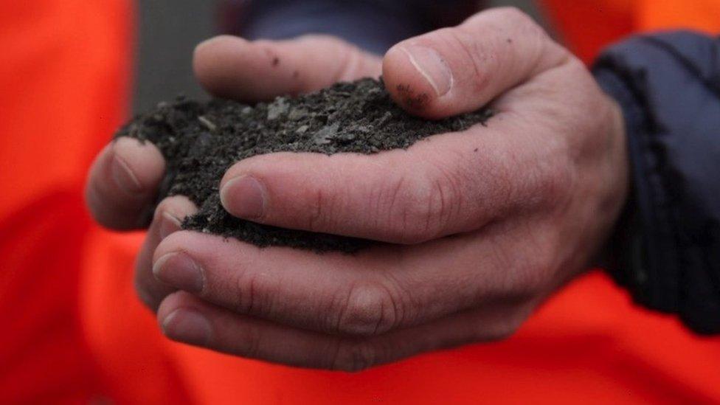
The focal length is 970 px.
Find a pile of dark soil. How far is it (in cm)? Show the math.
Location: (275, 132)
Opposite edges: (116, 135), (490, 111)
Size in pixels = sqrt((490 - 116)^2 + (135 - 111)^2) = 375 px
Actual size: about 11.0 cm
Distance = focal length * actual size / size in pixels = 970 * 11.0 / 375 = 28.5 cm
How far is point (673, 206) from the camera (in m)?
0.326
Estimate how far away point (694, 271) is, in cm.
32.4
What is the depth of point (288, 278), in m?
0.260
